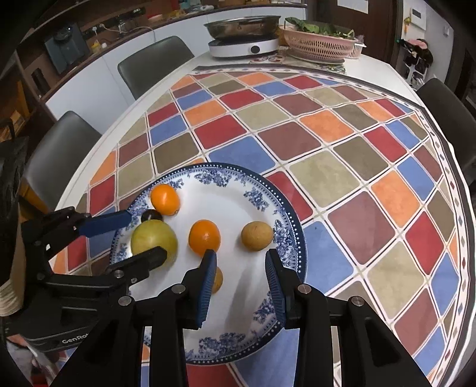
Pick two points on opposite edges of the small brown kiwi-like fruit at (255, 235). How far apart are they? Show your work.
True size ~ 2.8 cm
Edge pixels: (245, 246), (267, 224)
Size in pixels = sqrt((267 - 245)**2 + (246 - 224)**2) = 31 px
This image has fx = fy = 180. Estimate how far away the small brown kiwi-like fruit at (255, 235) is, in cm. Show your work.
Distance = focal length * true size / size in pixels = 180 * 2.8 / 31 = 16.3 cm
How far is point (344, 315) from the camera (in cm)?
6.2
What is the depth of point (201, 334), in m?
0.135
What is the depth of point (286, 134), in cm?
24.6
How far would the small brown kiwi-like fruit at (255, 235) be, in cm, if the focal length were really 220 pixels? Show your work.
Distance = focal length * true size / size in pixels = 220 * 2.8 / 31 = 19.9 cm
